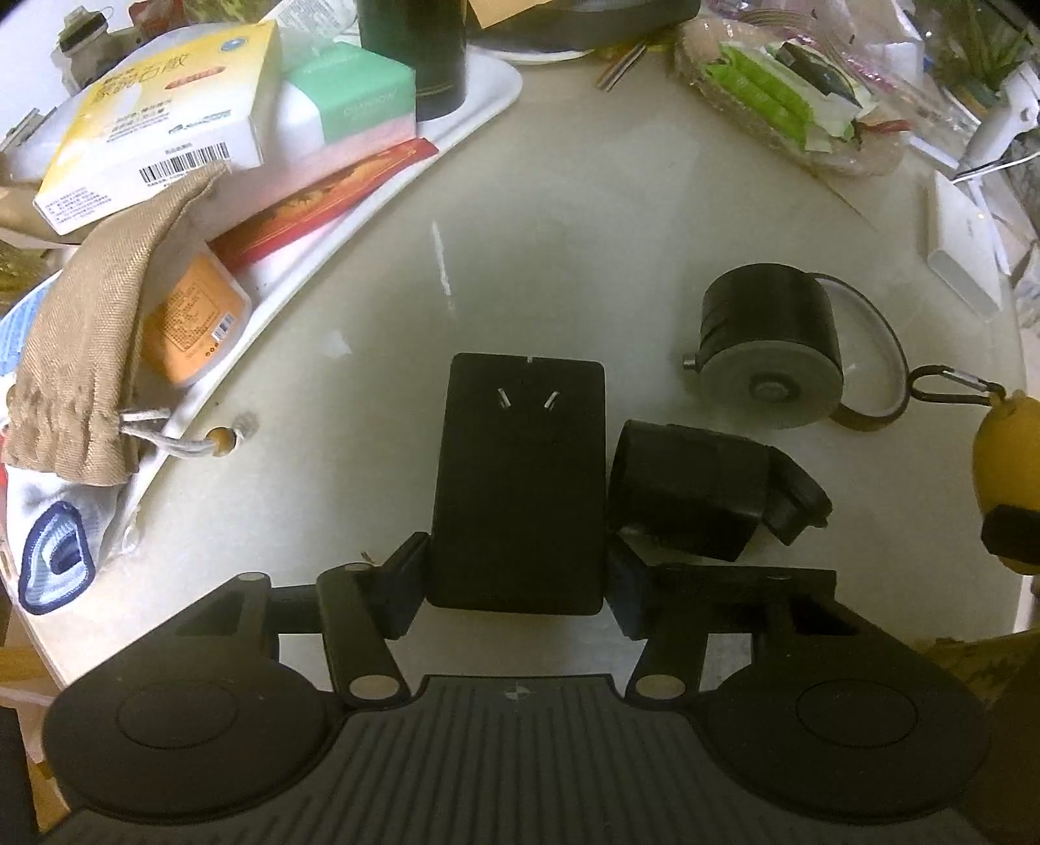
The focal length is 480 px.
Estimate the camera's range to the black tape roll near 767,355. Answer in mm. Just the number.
147

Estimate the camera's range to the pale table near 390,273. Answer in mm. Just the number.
213

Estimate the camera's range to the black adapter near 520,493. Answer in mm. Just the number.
146

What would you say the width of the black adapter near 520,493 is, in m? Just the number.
0.052

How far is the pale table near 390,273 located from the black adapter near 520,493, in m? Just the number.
0.129

